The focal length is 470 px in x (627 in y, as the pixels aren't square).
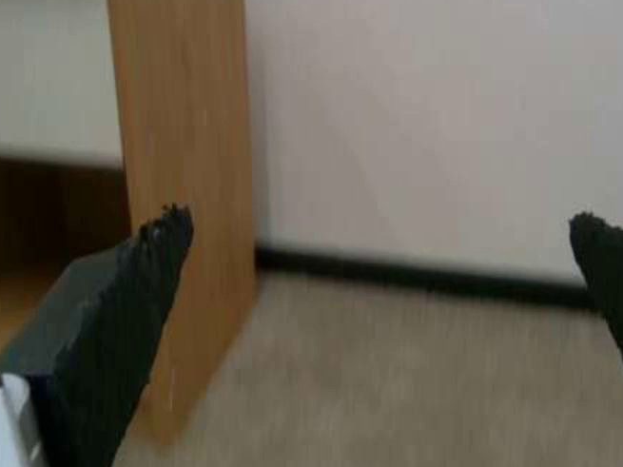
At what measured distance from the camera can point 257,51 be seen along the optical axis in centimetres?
83.5

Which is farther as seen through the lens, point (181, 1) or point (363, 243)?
point (363, 243)

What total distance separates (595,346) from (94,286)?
85.2 centimetres

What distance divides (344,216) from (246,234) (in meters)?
0.188

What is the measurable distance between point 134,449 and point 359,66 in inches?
21.86

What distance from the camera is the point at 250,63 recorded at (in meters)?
0.843

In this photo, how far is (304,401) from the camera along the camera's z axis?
0.671 m

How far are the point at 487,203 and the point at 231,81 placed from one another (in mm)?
458

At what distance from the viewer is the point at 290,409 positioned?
2.158ft

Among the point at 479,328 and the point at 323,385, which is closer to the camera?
the point at 323,385

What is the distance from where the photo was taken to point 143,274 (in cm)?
10.1

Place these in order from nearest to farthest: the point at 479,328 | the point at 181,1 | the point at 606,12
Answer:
1. the point at 181,1
2. the point at 606,12
3. the point at 479,328

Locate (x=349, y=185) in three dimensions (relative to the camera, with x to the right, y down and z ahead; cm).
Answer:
(7.3, -6.6, 85.5)

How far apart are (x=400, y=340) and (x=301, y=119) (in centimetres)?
34.4

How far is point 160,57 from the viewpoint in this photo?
52.9cm

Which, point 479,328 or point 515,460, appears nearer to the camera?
point 515,460

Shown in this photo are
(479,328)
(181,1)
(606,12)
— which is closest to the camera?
(181,1)

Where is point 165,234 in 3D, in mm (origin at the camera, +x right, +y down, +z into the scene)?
(-34, 0, 111)

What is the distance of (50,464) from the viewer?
78 mm

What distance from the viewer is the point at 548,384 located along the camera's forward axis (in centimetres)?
67.9

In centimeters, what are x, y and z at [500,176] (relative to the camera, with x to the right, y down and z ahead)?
(32.9, -7.4, 77.9)

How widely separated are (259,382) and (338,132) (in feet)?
1.164

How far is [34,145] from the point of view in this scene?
1.667 feet
